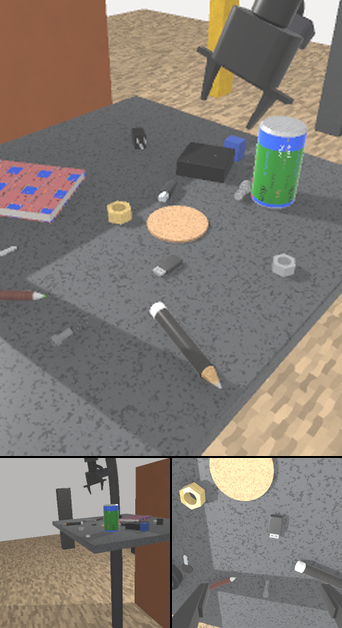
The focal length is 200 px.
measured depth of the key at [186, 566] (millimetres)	410
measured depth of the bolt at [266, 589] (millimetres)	388
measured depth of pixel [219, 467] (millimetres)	256
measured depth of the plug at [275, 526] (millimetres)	292
